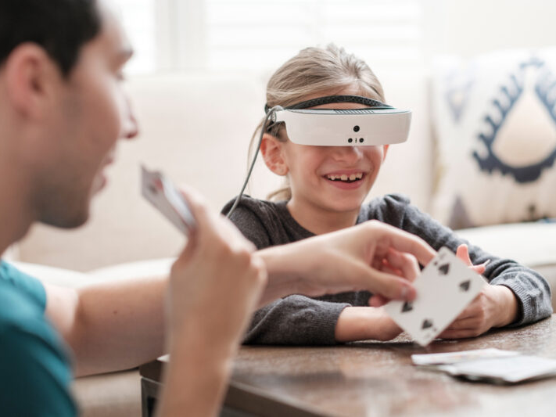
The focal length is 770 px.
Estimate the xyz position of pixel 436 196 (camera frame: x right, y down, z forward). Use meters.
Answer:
(0.63, -0.05, 3.05)

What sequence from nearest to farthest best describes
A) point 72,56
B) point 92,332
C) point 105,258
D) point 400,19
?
1. point 72,56
2. point 92,332
3. point 105,258
4. point 400,19

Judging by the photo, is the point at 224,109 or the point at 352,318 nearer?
the point at 352,318

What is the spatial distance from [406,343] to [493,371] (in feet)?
0.87

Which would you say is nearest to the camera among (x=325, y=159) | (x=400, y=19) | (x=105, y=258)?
(x=325, y=159)

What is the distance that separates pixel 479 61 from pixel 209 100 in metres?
1.13

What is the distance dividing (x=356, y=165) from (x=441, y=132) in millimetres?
1477

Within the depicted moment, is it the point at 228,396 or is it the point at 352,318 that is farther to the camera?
the point at 352,318

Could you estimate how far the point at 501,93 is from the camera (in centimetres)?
304

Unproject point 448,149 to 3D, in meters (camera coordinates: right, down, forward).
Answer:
(0.68, -0.24, 3.06)

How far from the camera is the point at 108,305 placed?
1.31m

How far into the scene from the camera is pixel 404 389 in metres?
1.00

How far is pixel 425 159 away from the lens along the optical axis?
3.12 metres

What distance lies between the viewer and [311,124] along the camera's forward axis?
1.56 metres

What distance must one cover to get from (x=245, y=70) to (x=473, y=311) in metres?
1.97

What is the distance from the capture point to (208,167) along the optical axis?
284 centimetres

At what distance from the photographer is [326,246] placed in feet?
3.82

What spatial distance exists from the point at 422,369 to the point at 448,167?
80.7 inches

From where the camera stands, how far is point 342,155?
170 cm

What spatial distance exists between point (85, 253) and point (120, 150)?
39 cm

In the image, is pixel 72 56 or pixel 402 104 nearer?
pixel 72 56

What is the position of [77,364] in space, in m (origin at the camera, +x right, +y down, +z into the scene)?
(-0.35, 0.27, 1.33)

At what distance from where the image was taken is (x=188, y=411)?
86cm
